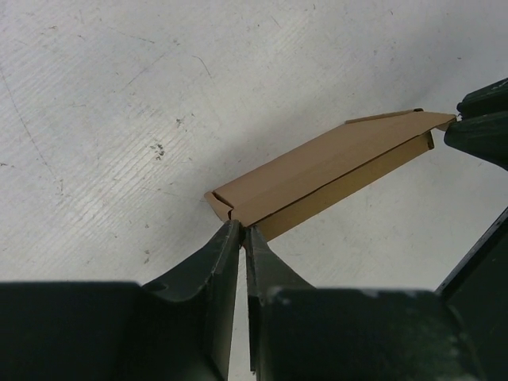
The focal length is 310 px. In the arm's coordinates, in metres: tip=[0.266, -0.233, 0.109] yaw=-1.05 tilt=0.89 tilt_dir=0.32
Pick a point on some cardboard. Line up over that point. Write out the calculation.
Cardboard: at (279, 194)
Spot straight below the gripper: (218, 213)
Error right in the image ~ 0.022 m
Error up in the image ~ 0.017 m
Image right, in the arm's axes = (cos(yaw), sin(yaw)) = (cos(-1.05), sin(-1.05)) = (0.498, -0.867)
Image up, in the arm's axes = (-sin(yaw), cos(yaw)) = (0.867, 0.498)
Move = error right * image right + error up * image up = 0.022 * (0.498, -0.867) + 0.017 * (0.867, 0.498) = (0.026, -0.011) m
Target = tip + move = (0.266, -0.233) + (0.026, -0.011) = (0.292, -0.244) m
Distance to move = sqrt(0.026**2 + (-0.011)**2) = 0.028 m
Lined up to begin with (within 0.02 m)? 0.028 >= 0.02, so no
